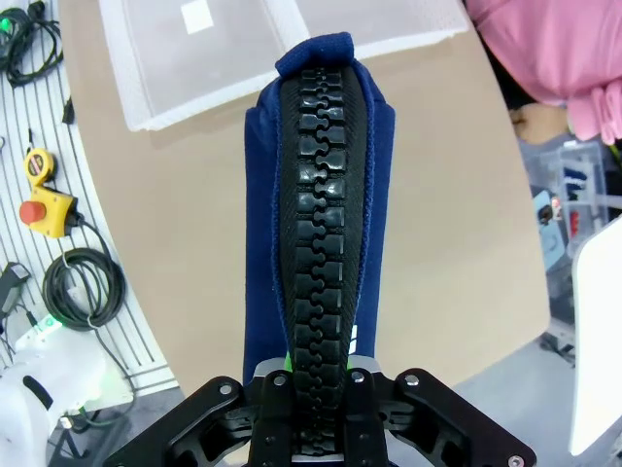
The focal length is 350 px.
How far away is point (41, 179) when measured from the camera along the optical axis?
47.9cm

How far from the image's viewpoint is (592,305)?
1.745ft

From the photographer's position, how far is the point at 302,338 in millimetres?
91

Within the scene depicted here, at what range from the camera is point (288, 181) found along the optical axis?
0.286ft

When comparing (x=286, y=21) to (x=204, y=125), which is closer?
(x=286, y=21)

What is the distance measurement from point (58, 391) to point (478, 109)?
763mm

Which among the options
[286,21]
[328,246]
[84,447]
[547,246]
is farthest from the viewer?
[84,447]

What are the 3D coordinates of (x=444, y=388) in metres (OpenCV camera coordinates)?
(0.041, 0.046, 0.098)

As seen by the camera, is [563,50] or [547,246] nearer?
[563,50]

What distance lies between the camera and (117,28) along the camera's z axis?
1.129ft

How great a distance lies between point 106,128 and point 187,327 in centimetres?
28.9

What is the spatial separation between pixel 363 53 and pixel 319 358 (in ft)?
1.22

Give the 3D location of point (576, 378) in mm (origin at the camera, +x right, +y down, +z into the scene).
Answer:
(569, 296, 560)

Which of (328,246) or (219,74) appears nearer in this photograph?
(328,246)

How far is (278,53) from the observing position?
410 millimetres

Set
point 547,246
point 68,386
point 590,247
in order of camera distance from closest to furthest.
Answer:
point 68,386, point 590,247, point 547,246

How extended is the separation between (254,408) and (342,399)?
0.089 ft

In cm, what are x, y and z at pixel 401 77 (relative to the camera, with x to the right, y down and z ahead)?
(12.3, -22.1, 43.4)

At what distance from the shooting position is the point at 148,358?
0.58 metres

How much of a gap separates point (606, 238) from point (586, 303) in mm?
134

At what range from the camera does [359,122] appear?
0.09 metres

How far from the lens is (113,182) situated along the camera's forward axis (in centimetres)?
41.0

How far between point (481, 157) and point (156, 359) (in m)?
0.64
